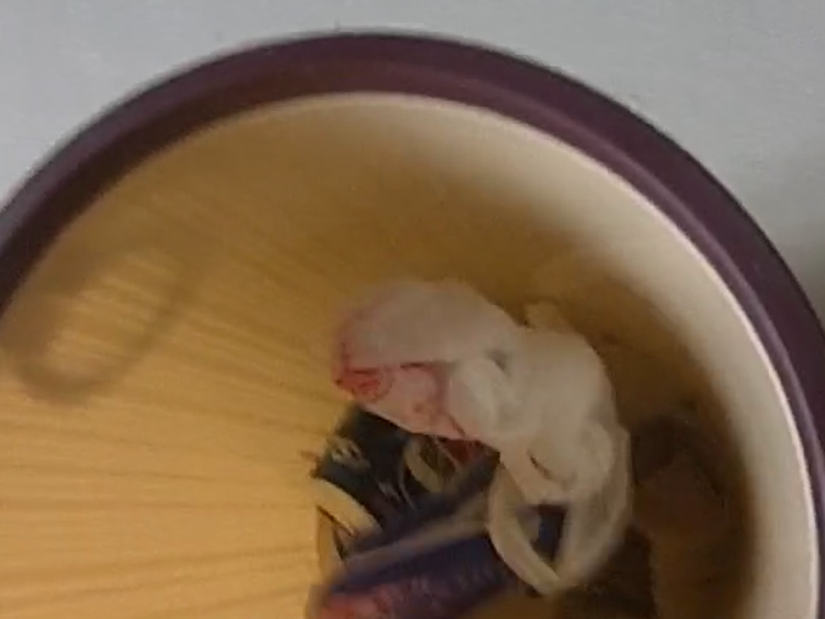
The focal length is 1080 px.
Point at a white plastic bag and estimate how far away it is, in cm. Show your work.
Position in the image: (431, 357)
Edges: (389, 285), (623, 534)
Size in the image = sqrt((623 - 389)**2 + (534 - 285)**2) = 342 px
Physical size ~ 12.5 cm
Depth = focal length * physical size / size in the image = 1080 * 12.5 / 342 = 39.5 cm
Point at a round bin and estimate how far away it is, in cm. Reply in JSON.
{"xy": [125, 403], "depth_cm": 32.1}
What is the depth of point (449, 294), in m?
0.388
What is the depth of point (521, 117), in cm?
23.0
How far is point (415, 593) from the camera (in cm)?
41.1
